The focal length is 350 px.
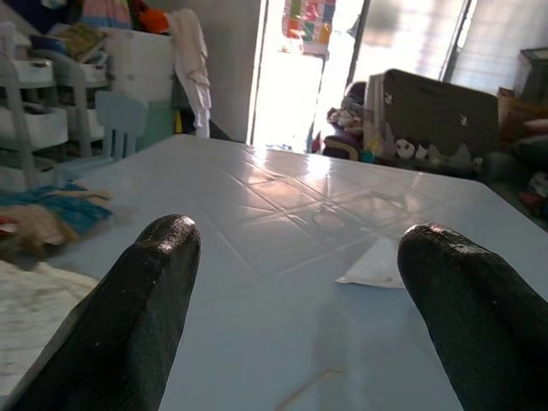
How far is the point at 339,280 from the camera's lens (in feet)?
1.198

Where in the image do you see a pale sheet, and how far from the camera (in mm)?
(375, 265), 375 mm

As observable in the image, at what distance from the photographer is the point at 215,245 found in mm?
402

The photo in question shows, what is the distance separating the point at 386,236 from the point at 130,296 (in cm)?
46.4

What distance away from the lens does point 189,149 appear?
785 millimetres

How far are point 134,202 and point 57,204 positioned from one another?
0.104m

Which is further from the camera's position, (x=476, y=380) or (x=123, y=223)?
(x=123, y=223)

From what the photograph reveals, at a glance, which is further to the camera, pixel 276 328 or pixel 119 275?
pixel 276 328

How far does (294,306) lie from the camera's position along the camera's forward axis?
320mm

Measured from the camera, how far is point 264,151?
0.851 metres

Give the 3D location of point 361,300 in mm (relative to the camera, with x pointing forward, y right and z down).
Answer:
(342, 83, 94)

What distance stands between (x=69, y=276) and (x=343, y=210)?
39.2 cm

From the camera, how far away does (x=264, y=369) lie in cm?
24.9

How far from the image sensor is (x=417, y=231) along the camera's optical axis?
0.097 metres

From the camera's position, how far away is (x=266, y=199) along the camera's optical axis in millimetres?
558

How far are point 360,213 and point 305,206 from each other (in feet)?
0.296

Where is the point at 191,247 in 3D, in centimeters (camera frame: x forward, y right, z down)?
(9.3, -2.3, 1.1)

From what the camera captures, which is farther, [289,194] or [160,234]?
[289,194]
